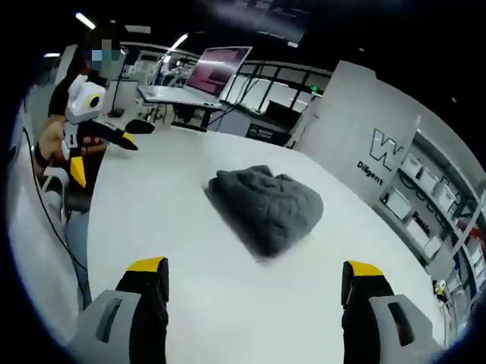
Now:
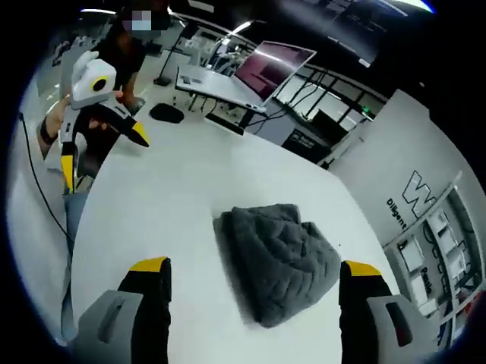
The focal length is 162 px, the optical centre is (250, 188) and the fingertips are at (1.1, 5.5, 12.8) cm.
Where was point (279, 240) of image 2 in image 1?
[260, 185]
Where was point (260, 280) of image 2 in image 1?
[253, 209]
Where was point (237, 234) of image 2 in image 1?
[225, 187]
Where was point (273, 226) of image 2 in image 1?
[252, 177]
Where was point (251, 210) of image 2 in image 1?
[232, 171]
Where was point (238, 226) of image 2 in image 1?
[224, 181]
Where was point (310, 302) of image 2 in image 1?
[305, 223]
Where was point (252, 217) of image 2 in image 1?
[234, 173]
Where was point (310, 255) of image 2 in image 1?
[289, 191]
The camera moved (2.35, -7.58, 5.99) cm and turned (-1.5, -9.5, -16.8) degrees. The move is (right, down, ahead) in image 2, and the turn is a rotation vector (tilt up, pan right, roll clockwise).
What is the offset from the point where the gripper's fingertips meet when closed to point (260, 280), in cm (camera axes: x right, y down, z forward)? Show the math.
In image 1: (253, 209)
Lens distortion: too large to triangulate
Depth by eye ≈ 16.7 cm
Right of the camera ≈ 1.1 cm
Down from the camera ≈ 10.7 cm
Offset = (right, down, depth) - fingertips = (1.1, 10.7, 16.7) - (1.1, 5.5, 12.8) = (0.0, 5.2, 3.9) cm
If I closed now, would that point be between the fingertips? no
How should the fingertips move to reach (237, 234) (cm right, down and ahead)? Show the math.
In image 1: (225, 187)
Lens distortion: small
With the camera's turn undone = (225, 187) rotated by (1.5, 9.5, 16.8) degrees = (254, 180)
Shift in y = 180 - 234 = -54 px
Pixels from centre = 180 - 188 = -8 px
Depth = (focal length × move down - pixels from centre × move ahead) / shift = (162 × (-7.58) - (-8) × 5.99) / (-54) = (-1227.96 - (-47.92)) / (-54) = -1180.04 / (-54) = 21.9 cm
Right of the camera ≈ -1.9 cm
Down from the camera ≈ 6.5 cm
Offset = (right, down, depth) - fingertips = (-1.9, 6.5, 21.9) - (1.1, 5.5, 12.8) = (-3.0, 1.0, 9.1) cm
If I closed now, would that point be between the fingertips? no
